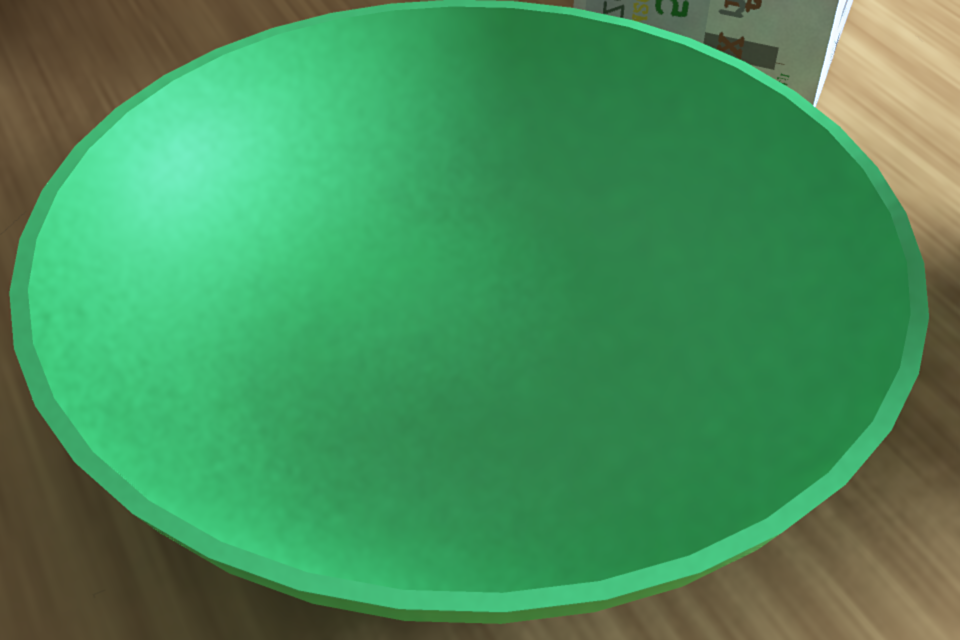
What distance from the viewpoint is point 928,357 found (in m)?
0.248

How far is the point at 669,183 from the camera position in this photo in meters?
0.265

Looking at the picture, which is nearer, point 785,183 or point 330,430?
point 330,430

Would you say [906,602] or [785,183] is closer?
[906,602]

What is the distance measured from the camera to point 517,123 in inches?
10.92

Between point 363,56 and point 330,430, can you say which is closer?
point 330,430

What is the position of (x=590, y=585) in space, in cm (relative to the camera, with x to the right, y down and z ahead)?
(1.5, 3.6, 16.4)

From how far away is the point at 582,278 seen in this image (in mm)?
258

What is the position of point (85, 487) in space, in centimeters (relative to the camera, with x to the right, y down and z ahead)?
(-7.2, 3.1, 22.2)

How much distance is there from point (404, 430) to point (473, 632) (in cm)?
4.3

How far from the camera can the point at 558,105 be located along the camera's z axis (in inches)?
10.87

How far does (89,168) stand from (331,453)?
73 millimetres

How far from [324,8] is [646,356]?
6.34 inches

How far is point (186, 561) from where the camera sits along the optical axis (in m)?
0.211

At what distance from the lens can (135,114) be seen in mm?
244

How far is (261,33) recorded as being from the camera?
26.4cm

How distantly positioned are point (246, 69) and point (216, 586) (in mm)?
114
